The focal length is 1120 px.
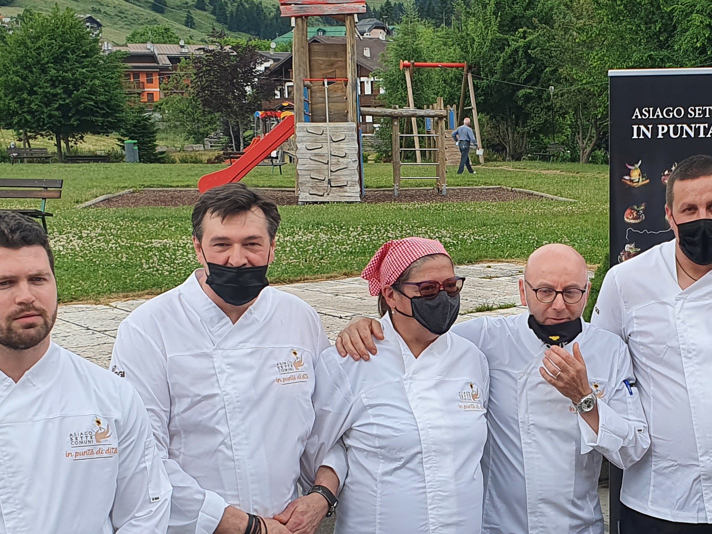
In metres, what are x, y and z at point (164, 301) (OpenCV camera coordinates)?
(-0.58, 0.11, 3.64)

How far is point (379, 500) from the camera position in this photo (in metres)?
3.58

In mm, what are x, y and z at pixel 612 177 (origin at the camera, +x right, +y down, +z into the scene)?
(1370, -484, 5898)

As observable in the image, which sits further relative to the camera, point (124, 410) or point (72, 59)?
point (72, 59)

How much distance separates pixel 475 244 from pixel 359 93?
375 inches

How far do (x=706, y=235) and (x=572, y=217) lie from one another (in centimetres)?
1583

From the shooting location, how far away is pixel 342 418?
144 inches

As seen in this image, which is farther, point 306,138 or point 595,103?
point 595,103

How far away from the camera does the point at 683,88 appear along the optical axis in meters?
5.62

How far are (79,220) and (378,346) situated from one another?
16.6 m

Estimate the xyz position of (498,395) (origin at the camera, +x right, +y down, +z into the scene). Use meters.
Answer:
(0.49, 0.44, 3.85)

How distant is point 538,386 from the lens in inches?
149

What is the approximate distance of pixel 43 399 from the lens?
118 inches

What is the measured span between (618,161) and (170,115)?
72449 millimetres

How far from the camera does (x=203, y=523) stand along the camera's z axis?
135 inches

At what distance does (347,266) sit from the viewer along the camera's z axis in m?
13.5

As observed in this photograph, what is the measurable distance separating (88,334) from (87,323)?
625 millimetres

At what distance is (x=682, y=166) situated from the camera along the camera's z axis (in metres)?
3.73

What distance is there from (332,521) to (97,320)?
4.84m

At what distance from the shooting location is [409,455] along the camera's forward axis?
3.57 m

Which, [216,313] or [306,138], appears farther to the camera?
[306,138]

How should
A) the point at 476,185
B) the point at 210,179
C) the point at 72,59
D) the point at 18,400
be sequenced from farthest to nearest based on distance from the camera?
the point at 72,59, the point at 476,185, the point at 210,179, the point at 18,400

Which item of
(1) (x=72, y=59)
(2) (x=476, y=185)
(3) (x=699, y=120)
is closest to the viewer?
(3) (x=699, y=120)
